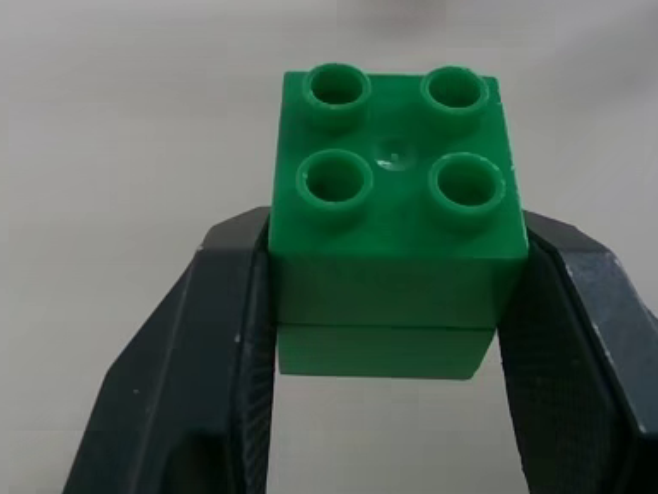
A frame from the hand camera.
### Could you estimate how far the surface at (385,137) is from the camera? Tell me briefly.
About 8.9 centimeters.

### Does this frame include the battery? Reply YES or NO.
NO

### Point to the green cube. Not visible? Then just say 'null'.
(393,211)

